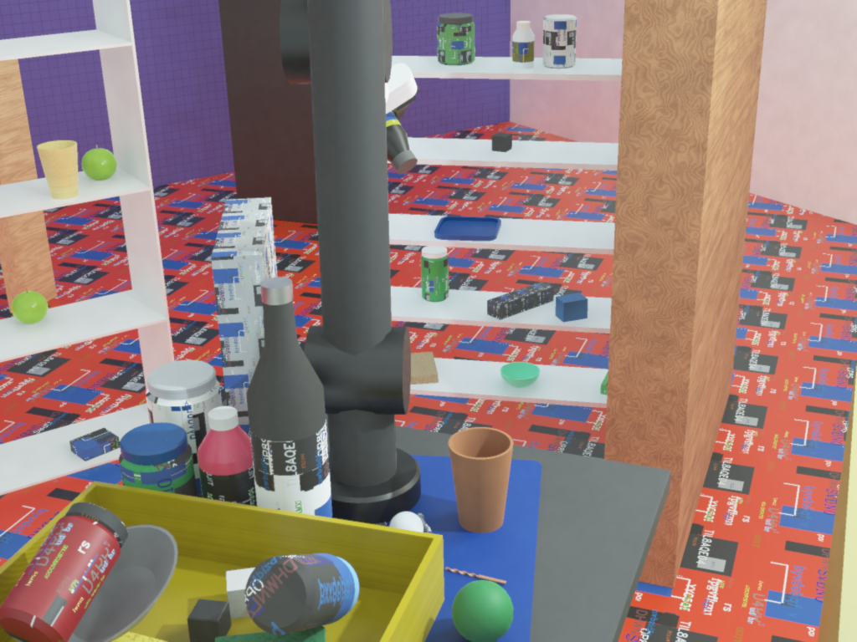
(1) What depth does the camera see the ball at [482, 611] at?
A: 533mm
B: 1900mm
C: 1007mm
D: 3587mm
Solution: C
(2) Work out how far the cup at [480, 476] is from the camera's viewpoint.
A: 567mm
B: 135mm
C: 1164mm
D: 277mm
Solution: C
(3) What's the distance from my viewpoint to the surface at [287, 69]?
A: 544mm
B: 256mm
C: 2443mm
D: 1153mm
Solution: D
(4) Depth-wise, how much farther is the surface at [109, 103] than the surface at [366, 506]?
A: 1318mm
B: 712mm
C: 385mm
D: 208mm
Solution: A
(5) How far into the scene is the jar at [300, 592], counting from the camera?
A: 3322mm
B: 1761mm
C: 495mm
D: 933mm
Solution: D
